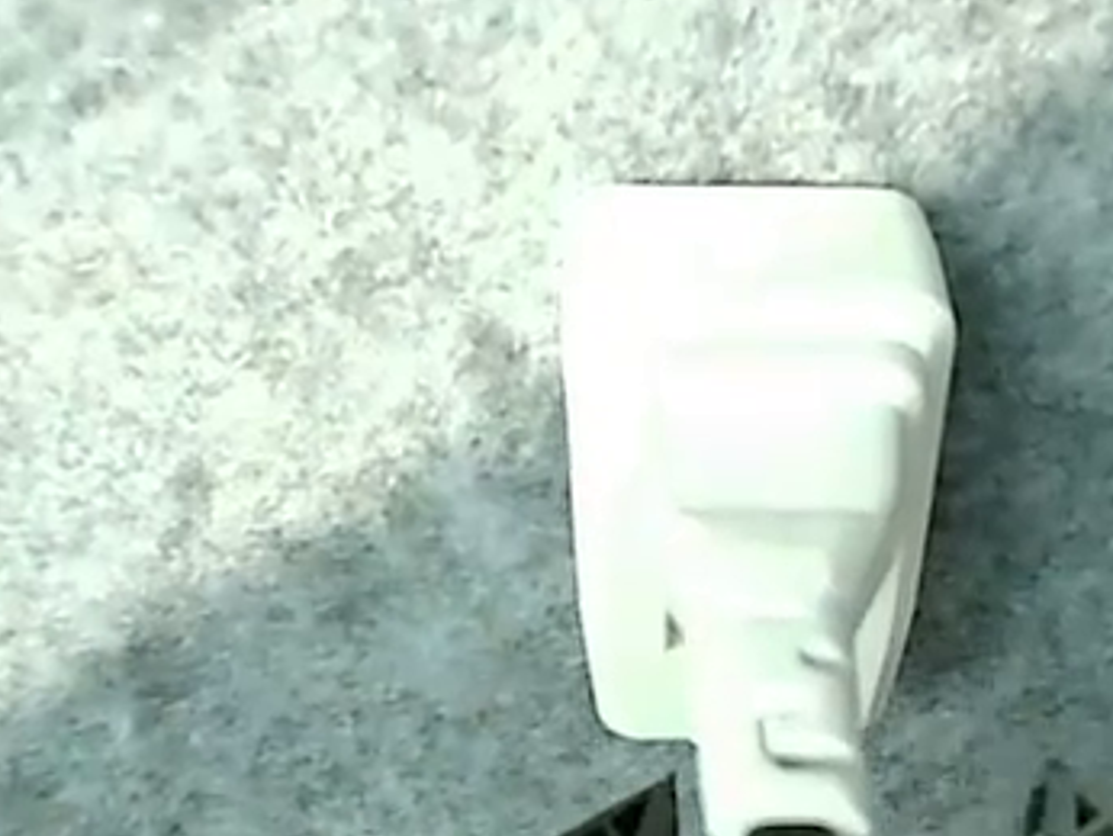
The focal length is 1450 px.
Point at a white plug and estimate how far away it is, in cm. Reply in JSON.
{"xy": [757, 332], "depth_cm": 10.3}
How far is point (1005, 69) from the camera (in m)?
0.115
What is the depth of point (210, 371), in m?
0.129
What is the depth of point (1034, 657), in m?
0.157
